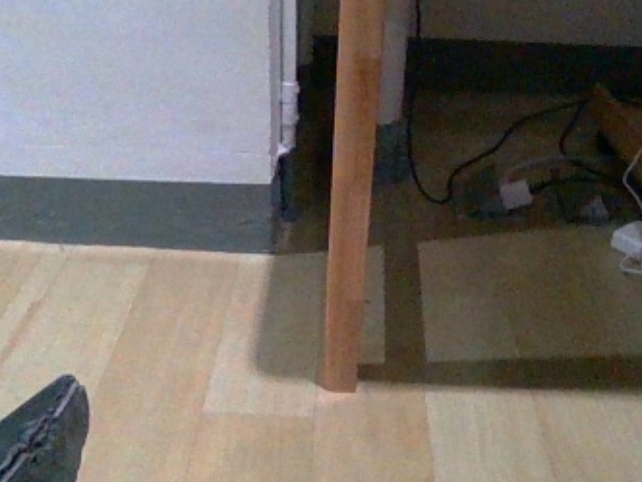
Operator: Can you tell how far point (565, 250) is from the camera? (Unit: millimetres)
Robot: About 1136 mm from the camera.
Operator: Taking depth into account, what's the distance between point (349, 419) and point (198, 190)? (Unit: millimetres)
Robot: It comes to 378 mm.
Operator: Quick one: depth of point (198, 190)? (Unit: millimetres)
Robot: Around 1025 mm.
